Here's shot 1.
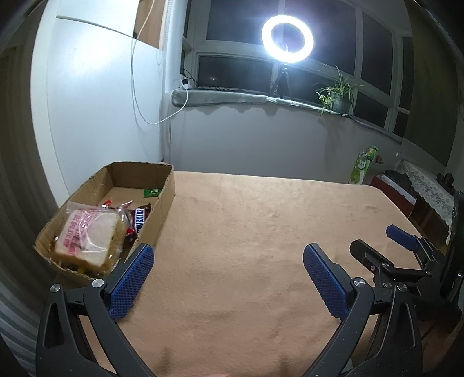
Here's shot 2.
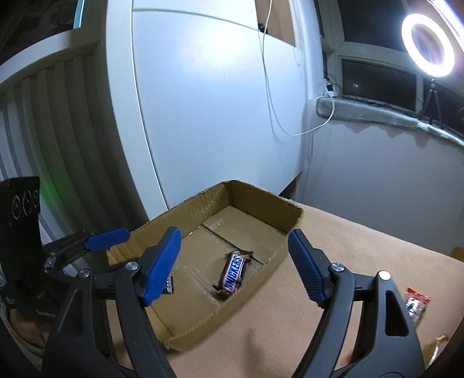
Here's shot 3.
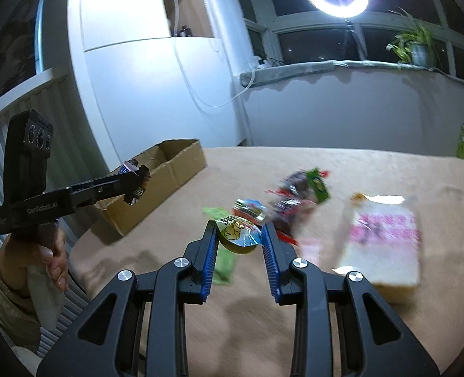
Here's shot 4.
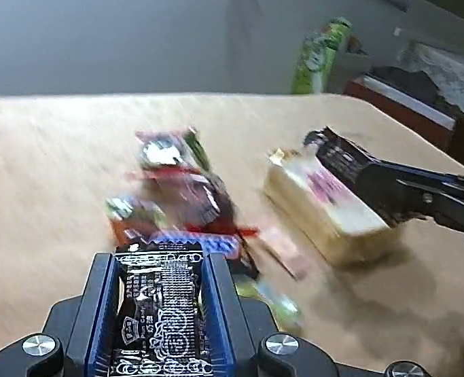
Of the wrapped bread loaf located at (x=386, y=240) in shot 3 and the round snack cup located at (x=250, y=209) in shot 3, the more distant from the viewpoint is the round snack cup.
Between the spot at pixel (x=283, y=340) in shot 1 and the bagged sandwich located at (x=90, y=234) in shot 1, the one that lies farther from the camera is the bagged sandwich located at (x=90, y=234) in shot 1.
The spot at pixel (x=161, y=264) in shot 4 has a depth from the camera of 12.2 cm.
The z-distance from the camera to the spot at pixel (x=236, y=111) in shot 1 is 75.4 cm.
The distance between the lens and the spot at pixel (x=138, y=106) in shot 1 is 48.0 cm.
